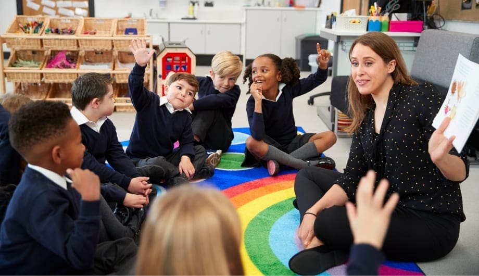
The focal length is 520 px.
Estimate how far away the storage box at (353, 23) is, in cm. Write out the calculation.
Edge pixels: (335, 22), (367, 24)
True size ≈ 25.1 cm
Apparent size = √((367 − 335)² + (24 − 22)²) = 32 px
Distance = focal length × true size / apparent size = 520 × 25.1 / 32 = 407.9 cm
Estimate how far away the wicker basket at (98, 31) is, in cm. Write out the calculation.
Edge pixels: (77, 34), (113, 34)
True size ≈ 32.6 cm
Apparent size = 113 − 77 = 36 px
Distance = focal length × true size / apparent size = 520 × 32.6 / 36 = 470.9 cm
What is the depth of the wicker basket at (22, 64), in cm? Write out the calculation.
Edge pixels: (4, 67), (41, 67)
True size ≈ 31.5 cm
Apparent size = 41 − 4 = 37 px
Distance = focal length × true size / apparent size = 520 × 31.5 / 37 = 442.7 cm
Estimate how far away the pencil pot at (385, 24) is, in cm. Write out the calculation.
Edge pixels: (385, 15), (384, 31)
True size ≈ 12.7 cm
Apparent size = √((385 − 384)² + (31 − 15)²) = 16 px
Distance = focal length × true size / apparent size = 520 × 12.7 / 16 = 412.8 cm
